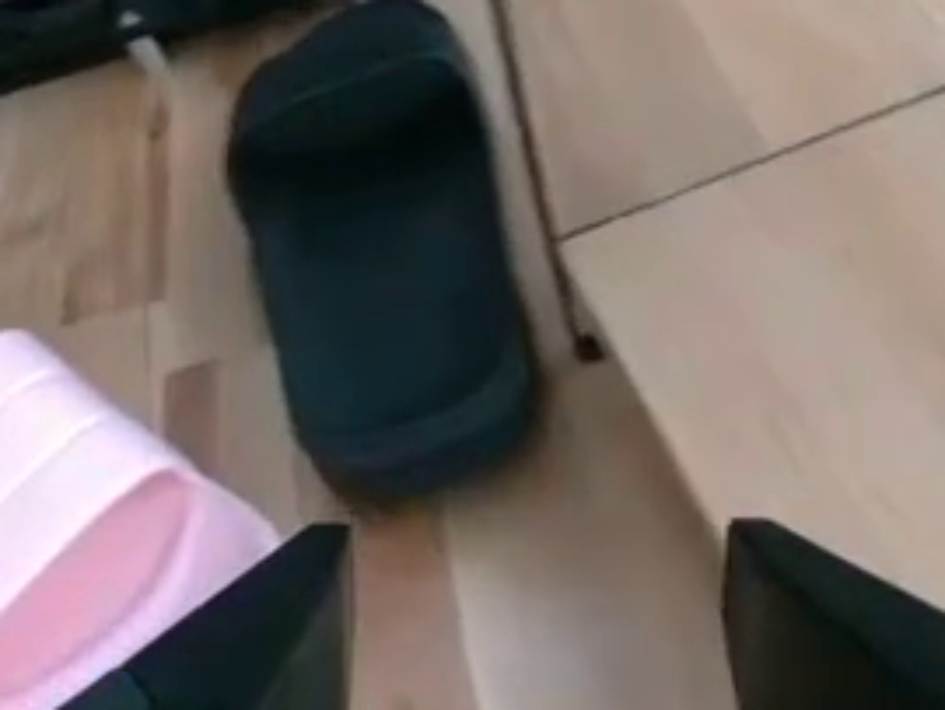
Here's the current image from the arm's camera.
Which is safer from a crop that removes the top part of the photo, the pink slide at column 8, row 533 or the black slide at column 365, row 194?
the pink slide
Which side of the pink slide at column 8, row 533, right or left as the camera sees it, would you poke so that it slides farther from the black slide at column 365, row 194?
right
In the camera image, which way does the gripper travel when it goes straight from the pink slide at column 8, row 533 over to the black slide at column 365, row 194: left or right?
right
